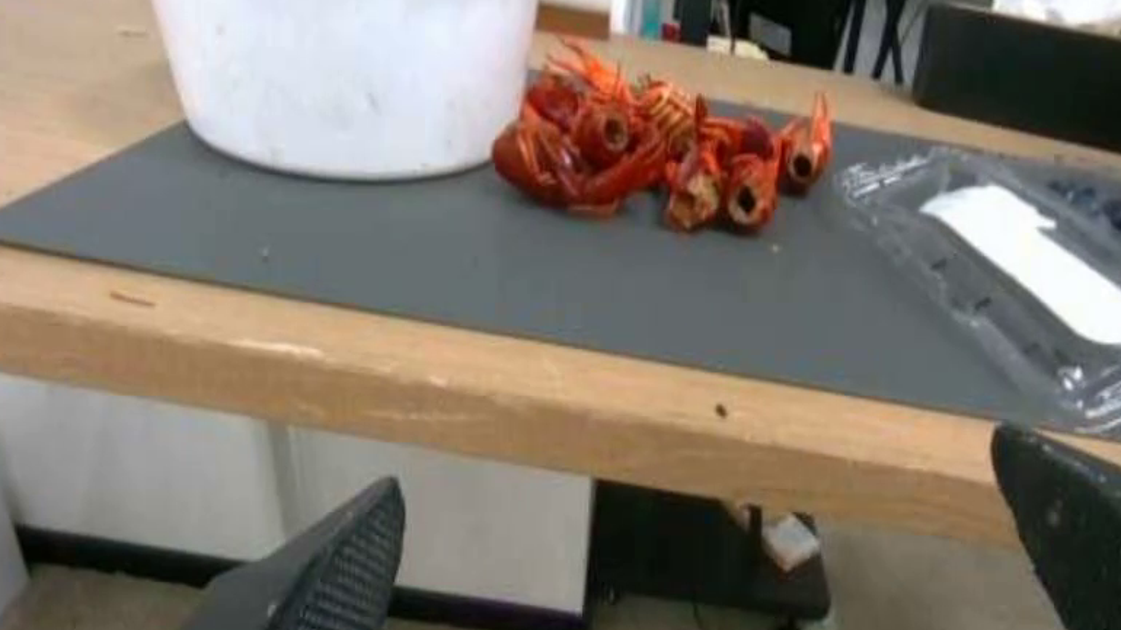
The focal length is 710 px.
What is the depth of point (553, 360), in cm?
26.1
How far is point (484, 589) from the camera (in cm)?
116.7
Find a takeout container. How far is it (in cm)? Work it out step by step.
Pixel: (345, 31)
Endpoints: (156, 13), (527, 52)
Span in pixels = √((527 - 156)² + (52 - 13)²) = 373 px
Actual span ≈ 17.7 cm
Distance = focal length × actual span / span in pixels = 710 × 17.7 / 373 = 33.7 cm
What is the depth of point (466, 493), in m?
1.09
